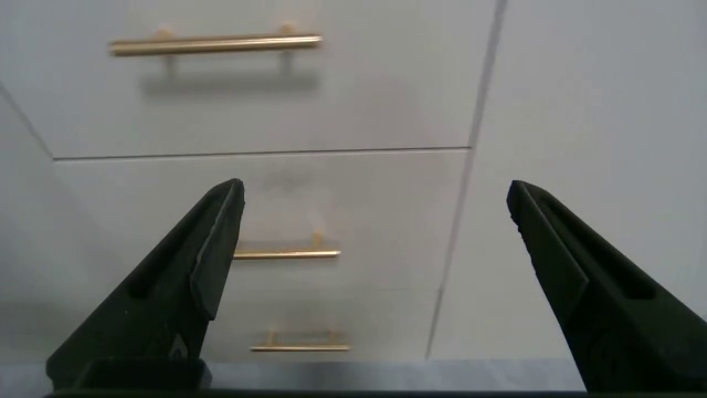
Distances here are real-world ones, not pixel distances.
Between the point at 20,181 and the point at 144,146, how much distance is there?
0.145 meters

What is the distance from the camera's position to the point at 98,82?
0.281m

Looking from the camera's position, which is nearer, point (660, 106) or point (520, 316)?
point (660, 106)

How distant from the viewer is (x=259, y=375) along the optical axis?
2.392ft

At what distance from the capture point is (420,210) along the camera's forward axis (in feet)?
1.230

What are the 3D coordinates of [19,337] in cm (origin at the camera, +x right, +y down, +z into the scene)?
(-57.5, 24.1, 62.6)

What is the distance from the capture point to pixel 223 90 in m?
0.285

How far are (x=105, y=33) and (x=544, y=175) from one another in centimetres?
38.2

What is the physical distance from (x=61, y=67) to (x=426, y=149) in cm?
29.8

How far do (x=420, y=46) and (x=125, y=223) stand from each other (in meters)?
0.350

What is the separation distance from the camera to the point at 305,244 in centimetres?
41.2

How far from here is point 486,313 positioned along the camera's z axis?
52.0 cm

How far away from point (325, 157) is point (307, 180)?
0.033 m

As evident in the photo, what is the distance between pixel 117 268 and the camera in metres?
0.448

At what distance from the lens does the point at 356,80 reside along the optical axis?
27.9cm

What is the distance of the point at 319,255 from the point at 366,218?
2.61 inches

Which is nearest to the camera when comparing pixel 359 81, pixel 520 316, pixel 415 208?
pixel 359 81

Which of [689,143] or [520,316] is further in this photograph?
[520,316]

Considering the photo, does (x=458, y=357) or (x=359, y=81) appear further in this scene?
(x=458, y=357)

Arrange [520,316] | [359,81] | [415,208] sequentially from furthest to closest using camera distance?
[520,316] → [415,208] → [359,81]

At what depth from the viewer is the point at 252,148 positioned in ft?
1.057

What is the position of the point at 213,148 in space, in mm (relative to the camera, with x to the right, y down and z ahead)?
(-122, -45, 323)

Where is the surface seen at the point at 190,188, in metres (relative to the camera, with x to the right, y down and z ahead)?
(-0.157, -0.010, 0.355)
